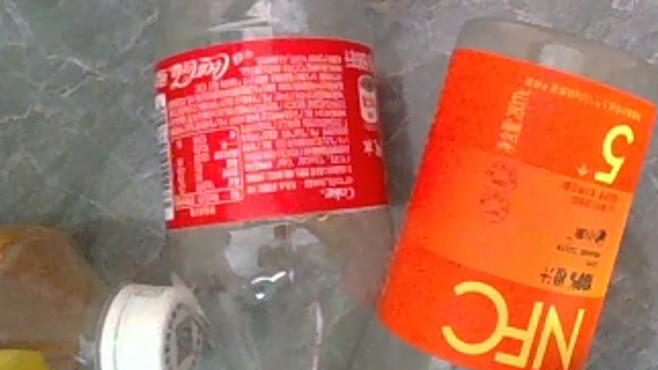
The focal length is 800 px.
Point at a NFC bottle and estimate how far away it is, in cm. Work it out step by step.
Position in the image: (528, 178)
Opposite edges: (385, 289), (587, 351)
Size in the image = sqrt((587 - 385)**2 + (351 - 289)**2) = 211 px
True size ~ 5.4 cm
Depth = focal length * true size / size in the image = 800 * 5.4 / 211 = 20.5 cm
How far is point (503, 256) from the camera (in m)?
0.192
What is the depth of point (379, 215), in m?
0.219
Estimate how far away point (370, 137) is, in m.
0.219
